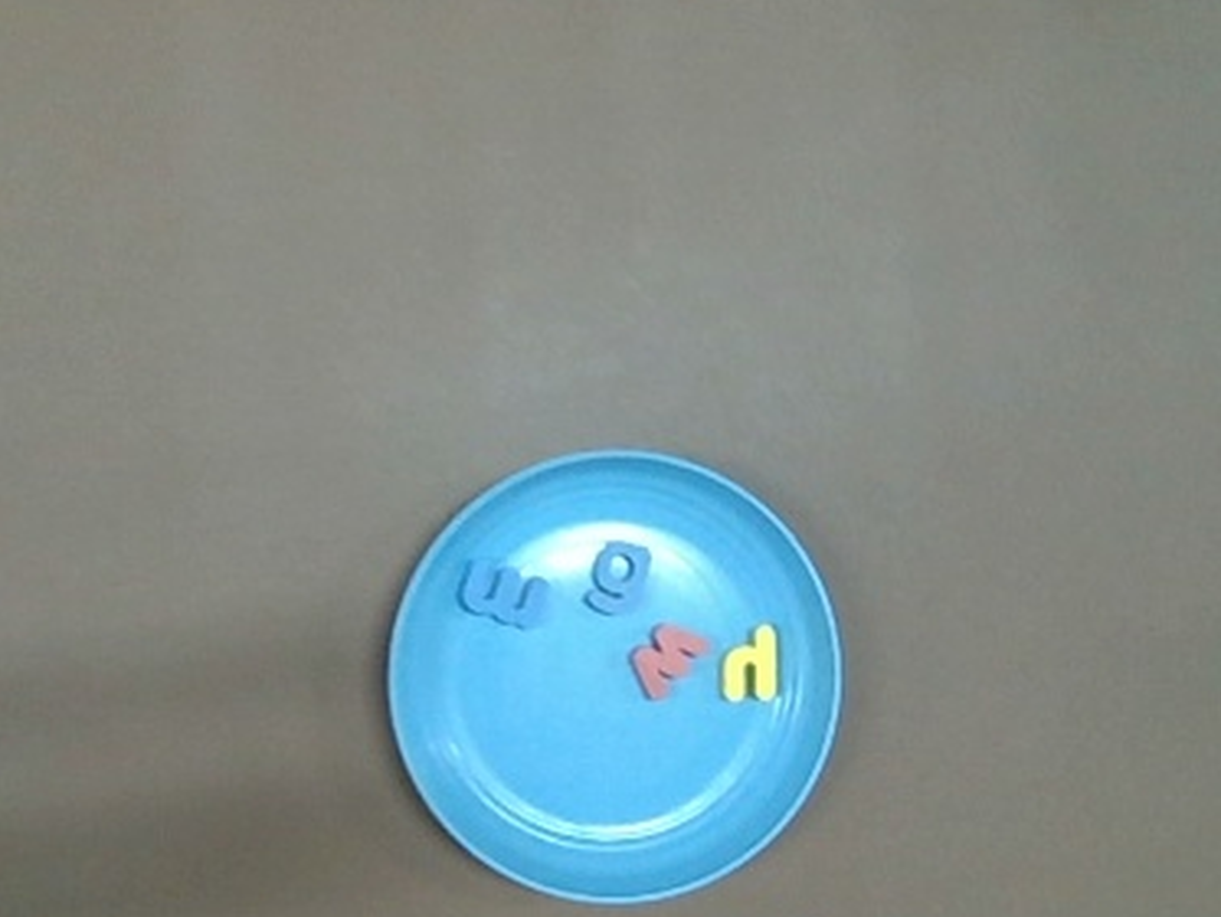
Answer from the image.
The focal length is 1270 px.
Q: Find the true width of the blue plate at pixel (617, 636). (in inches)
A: 7.8 inches
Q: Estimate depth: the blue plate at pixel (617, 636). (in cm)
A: 57.4 centimeters
